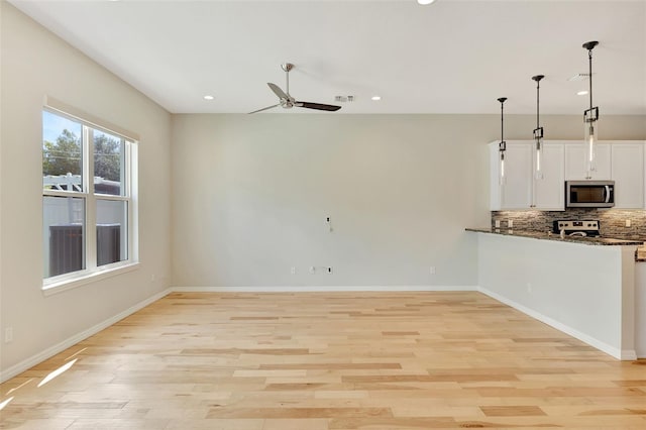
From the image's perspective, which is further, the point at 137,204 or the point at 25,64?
the point at 137,204

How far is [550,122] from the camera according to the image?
18.4 ft

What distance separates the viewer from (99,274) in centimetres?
375

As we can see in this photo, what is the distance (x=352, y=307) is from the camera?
4703 millimetres

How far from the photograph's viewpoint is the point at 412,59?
3533 millimetres

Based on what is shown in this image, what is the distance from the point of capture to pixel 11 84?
267 cm

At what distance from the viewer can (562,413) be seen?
7.27ft

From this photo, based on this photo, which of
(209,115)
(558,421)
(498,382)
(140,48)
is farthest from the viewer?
(209,115)

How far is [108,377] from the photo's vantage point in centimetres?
271

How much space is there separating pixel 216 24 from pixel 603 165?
6.02 metres

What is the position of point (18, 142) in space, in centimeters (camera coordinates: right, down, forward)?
(-254, -60, 273)

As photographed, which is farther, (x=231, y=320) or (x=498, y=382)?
(x=231, y=320)

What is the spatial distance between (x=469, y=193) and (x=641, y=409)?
12.5ft

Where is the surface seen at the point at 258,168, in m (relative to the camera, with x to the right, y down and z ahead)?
(-1.10, -0.81, 5.62)

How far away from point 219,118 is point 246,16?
10.00 ft

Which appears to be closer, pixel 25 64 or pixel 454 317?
pixel 25 64

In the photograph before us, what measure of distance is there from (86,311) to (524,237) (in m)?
5.33

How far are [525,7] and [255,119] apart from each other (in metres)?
4.05

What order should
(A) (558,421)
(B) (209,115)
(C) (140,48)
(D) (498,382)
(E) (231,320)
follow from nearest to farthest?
(A) (558,421) → (D) (498,382) → (C) (140,48) → (E) (231,320) → (B) (209,115)

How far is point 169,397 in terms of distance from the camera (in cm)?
241

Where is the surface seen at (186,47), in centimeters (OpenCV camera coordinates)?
(-137, -168, 329)

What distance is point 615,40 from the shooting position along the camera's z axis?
124 inches

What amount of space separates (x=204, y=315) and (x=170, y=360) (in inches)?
52.6
